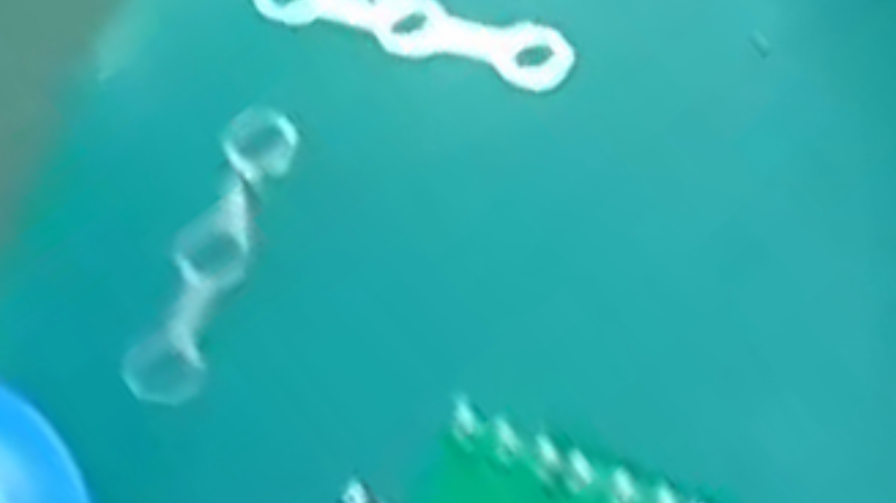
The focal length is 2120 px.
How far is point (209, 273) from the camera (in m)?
0.467
